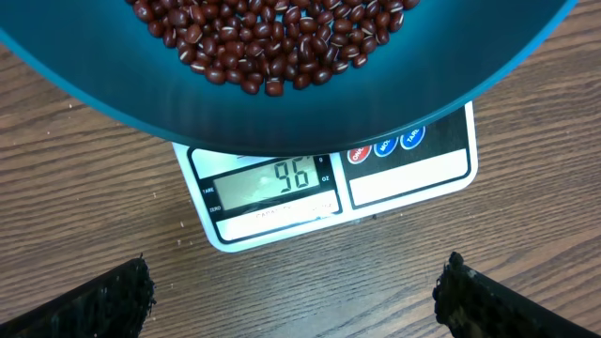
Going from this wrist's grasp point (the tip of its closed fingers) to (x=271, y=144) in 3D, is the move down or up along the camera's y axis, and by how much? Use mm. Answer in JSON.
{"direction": "up", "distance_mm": 40}

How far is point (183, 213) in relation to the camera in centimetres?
17.5

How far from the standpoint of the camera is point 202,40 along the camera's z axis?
0.12 metres

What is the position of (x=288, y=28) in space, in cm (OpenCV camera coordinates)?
(-0.6, -6.0, 12.9)

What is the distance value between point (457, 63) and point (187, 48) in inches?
3.81

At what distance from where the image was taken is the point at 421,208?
182mm

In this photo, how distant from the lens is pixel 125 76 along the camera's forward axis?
88 mm

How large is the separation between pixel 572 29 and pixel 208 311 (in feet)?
0.89

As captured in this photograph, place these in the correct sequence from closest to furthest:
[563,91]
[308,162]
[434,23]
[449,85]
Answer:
[449,85]
[434,23]
[308,162]
[563,91]

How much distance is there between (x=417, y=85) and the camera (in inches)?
3.68

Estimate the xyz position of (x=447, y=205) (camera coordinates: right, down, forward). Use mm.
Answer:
(88, 21, 183)

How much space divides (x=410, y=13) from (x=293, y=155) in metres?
0.09

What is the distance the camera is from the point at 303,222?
6.46 inches

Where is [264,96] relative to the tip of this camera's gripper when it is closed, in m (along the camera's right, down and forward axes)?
(-0.014, -0.063, 0.026)

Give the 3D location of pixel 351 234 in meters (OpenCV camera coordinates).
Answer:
(0.030, 0.038, 0.182)

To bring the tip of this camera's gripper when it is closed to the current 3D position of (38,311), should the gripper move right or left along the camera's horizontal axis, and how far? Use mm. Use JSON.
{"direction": "left", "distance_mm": 53}

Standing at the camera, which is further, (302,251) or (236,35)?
(302,251)

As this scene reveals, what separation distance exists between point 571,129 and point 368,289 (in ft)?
0.51

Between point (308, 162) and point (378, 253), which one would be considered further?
point (378, 253)

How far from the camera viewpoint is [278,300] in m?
0.18

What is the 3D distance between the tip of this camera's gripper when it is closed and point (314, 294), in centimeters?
10.0

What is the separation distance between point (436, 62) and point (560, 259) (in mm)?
179

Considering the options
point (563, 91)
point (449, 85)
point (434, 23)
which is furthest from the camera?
point (563, 91)

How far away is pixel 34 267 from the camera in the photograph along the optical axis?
0.572 ft

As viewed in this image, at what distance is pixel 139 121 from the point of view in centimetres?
7.0

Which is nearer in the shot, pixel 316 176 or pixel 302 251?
pixel 316 176
